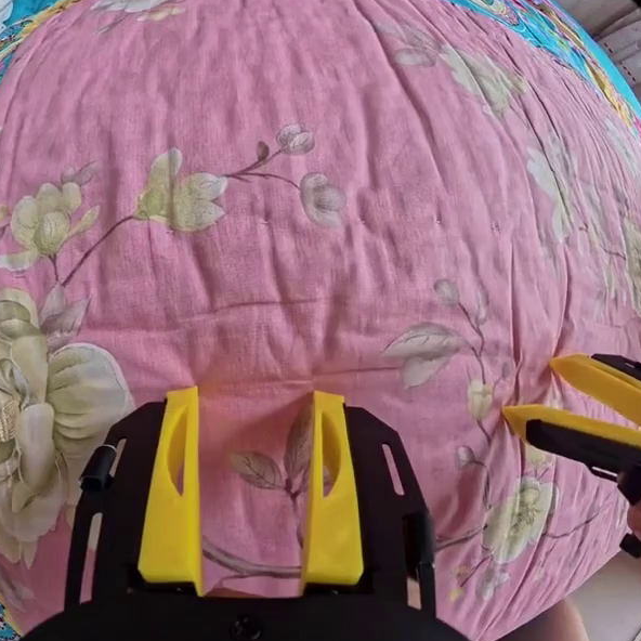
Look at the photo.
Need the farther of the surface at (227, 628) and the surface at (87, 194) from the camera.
surface at (87, 194)
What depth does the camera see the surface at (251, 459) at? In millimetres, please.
143
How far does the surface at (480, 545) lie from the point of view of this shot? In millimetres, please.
166
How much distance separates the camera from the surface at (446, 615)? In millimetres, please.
157
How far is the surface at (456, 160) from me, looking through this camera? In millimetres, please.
202
